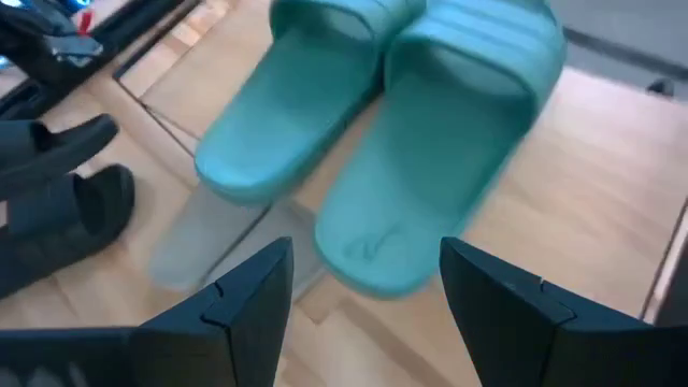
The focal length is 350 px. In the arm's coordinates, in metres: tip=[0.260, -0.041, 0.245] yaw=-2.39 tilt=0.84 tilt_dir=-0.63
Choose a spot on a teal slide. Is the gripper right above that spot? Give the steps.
Teal slide: pixel (457, 76)
Spot straight below the gripper: (396, 301)
Offset right in the image ≈ 0.049 m
Offset up in the image ≈ 0.138 m
Image right, in the arm's axes = (cos(yaw), sin(yaw)) = (cos(-2.39), sin(-2.39)) = (-0.731, -0.683)
Image up, in the arm's axes = (-sin(yaw), cos(yaw)) = (0.683, -0.731)
Move = offset right × image right + offset up × image up = 0.049 × (-0.731, -0.683) + 0.138 × (0.683, -0.731) = (0.058, -0.134) m
New position = tip + move = (0.260, -0.041) + (0.058, -0.134) = (0.318, -0.175) m
Distance to move = √(0.058² + (-0.134)²) = 0.146 m
Lined up (within 0.02 m)? 0.146 ≥ 0.02, so no
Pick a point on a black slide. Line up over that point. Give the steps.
Black slide: pixel (68, 216)
Spot straight below the gripper: (396, 301)
Offset right in the image ≈ -0.382 m
Offset up in the image ≈ 0.123 m
Image right, in the arm's axes = (cos(yaw), sin(yaw)) = (cos(-2.39), sin(-2.39)) = (-0.731, -0.683)
Image up, in the arm's axes = (-sin(yaw), cos(yaw)) = (0.683, -0.731)
Move = offset right × image right + offset up × image up = -0.382 × (-0.731, -0.683) + 0.123 × (0.683, -0.731) = (0.363, 0.171) m
New position = tip + move = (0.260, -0.041) + (0.363, 0.171) = (0.623, 0.130) m
Distance to move = √(0.363² + 0.171²) = 0.401 m
Already lined up (within 0.02 m)? 0.401 ≥ 0.02, so no
